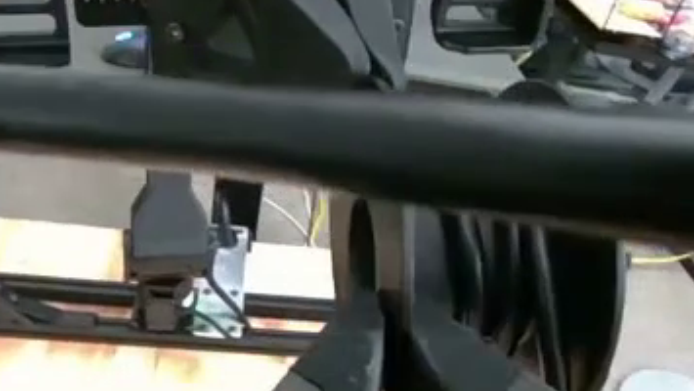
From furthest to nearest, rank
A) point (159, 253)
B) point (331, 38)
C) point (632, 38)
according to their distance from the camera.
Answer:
point (632, 38)
point (159, 253)
point (331, 38)

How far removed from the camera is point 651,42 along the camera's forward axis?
6.489 feet

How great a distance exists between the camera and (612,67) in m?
3.302

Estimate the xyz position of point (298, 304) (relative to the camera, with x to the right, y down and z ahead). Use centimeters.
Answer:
(-5.6, 12.4, 71.9)

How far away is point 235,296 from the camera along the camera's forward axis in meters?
0.694

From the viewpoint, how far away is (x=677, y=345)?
2042 mm

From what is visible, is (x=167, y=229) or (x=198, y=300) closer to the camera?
(x=167, y=229)

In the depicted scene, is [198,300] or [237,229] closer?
[198,300]

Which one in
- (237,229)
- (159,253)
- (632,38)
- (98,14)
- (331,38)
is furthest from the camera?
(632,38)

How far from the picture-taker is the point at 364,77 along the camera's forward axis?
0.376 feet

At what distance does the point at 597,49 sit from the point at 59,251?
5.729 ft

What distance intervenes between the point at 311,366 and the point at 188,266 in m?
0.542

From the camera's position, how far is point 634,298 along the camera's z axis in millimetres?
2205

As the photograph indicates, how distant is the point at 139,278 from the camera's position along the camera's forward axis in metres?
0.607

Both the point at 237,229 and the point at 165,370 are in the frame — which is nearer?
the point at 165,370

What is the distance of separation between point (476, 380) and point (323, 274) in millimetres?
717

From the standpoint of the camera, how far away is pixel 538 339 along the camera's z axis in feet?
0.403

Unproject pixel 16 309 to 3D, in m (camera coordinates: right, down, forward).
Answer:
(-0.327, 0.113, 0.609)

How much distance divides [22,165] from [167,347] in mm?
1753

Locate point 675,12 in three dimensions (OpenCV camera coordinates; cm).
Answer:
(105.9, -59.0, 206.3)

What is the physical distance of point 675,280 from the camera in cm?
234.3

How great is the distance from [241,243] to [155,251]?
21.0cm

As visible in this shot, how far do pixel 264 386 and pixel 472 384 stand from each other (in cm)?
59.6
